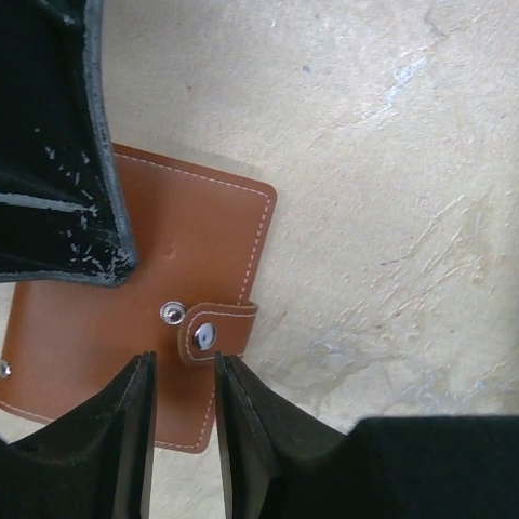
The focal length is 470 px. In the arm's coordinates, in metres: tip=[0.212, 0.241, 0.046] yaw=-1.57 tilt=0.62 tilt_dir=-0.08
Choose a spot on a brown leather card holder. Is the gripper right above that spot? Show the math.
Brown leather card holder: at (81, 327)
Spot straight below the gripper: (185, 331)
Error right in the image ~ -0.036 m
Error up in the image ~ 0.001 m
Image right, in the arm's axes = (cos(yaw), sin(yaw)) = (cos(-1.57), sin(-1.57)) = (0.001, -1.000)
Image up, in the arm's axes = (-sin(yaw), cos(yaw)) = (1.000, 0.001)
Move = error right * image right + error up * image up = -0.036 * (0.001, -1.000) + 0.001 * (1.000, 0.001) = (0.001, 0.036) m
Goal = tip + move = (0.212, 0.241) + (0.001, 0.036) = (0.213, 0.277) m
Length of the move = sqrt(0.001**2 + 0.036**2) = 0.036 m
Lined up (within 0.02 m)? 0.036 >= 0.02, so no
